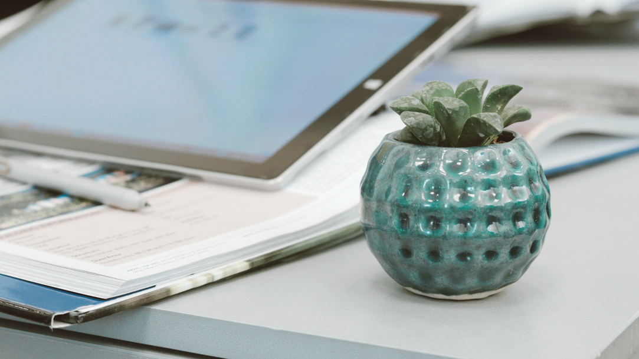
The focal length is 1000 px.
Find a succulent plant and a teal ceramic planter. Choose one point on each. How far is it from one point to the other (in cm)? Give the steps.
Succulent plant: pixel (457, 113), depth ≈ 44.2 cm
Teal ceramic planter: pixel (455, 215), depth ≈ 44.8 cm
Difference in the image plane ≈ 4.5 cm
Depth difference = 44.8 - 44.2 = 0.6 cm
Distance = sqrt(difference in the image plane^2 + depth difference^2) = sqrt(4.5^2 + 0.6^2) = 4.5 cm
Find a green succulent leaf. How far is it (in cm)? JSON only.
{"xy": [451, 116], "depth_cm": 44.5}
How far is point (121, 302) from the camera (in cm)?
46.5
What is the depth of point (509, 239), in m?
0.450
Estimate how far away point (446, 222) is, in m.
0.449
